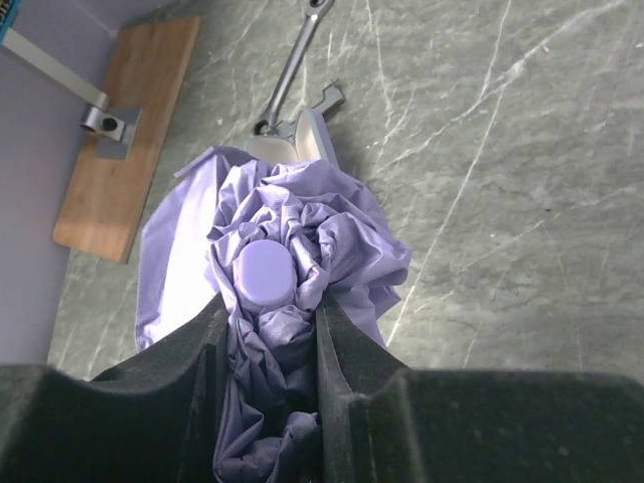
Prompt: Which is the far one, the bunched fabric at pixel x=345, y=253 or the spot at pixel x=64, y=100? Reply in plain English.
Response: It would be the spot at pixel x=64, y=100.

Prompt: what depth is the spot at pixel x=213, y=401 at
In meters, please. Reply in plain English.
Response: The camera is 0.091 m from the spot at pixel x=213, y=401.

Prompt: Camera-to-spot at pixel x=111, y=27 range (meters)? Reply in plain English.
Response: 0.862 m, roughly.

